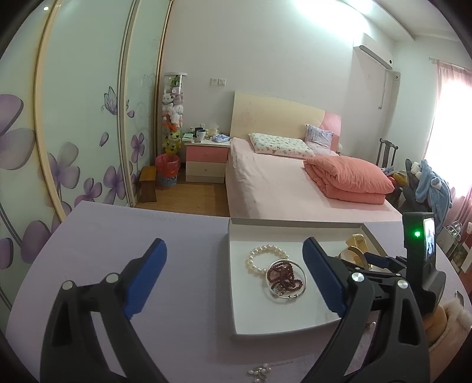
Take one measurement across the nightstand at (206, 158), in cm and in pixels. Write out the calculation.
Actual size ≈ 46.2 cm
Opposite edges: (205, 182), (207, 139)
Apparent size = √((207 - 205)² + (182 - 139)²) = 43 px
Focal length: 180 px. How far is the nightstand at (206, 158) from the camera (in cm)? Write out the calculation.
Depth = focal length × actual size / apparent size = 180 × 46.2 / 43 = 193.4 cm
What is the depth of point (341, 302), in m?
0.06
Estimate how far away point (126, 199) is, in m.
1.34
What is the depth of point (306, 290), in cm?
23.6
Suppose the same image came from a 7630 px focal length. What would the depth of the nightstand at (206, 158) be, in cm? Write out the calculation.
Depth = focal length × actual size / apparent size = 7630 × 46.2 / 43 = 8197.8 cm
